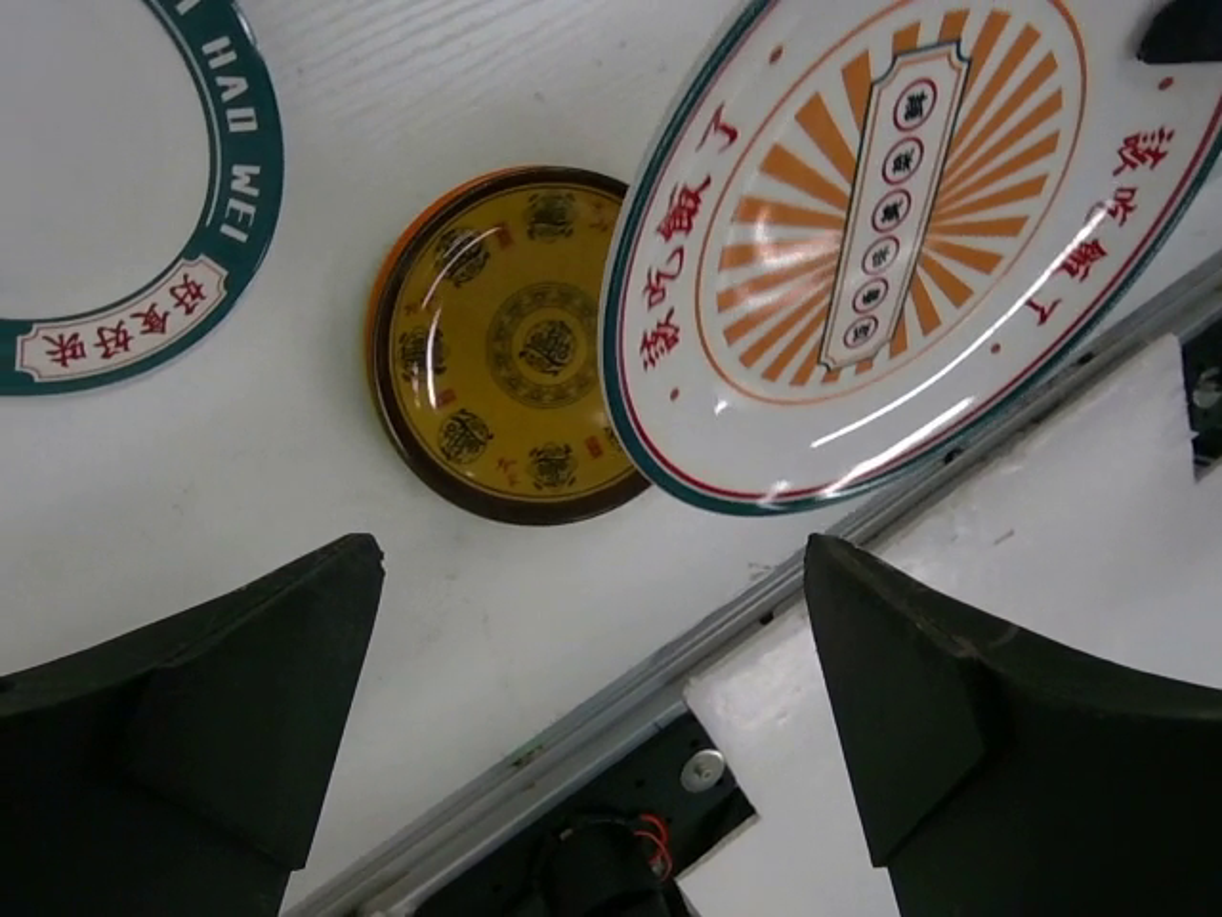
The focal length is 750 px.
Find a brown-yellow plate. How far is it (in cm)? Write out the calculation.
Pixel: (485, 295)
Edges: (490, 177), (514, 522)
Span in the image = √((514 - 490)² + (522 - 177)²) = 346 px
Real span ≈ 14.3 cm
Depth = focal length · real span / span in the image = 750 · 14.3 / 346 = 31.0 cm
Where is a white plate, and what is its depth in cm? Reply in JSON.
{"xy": [892, 201], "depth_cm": 17.9}
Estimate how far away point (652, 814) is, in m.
0.459
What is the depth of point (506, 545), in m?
0.369
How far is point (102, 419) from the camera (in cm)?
28.9
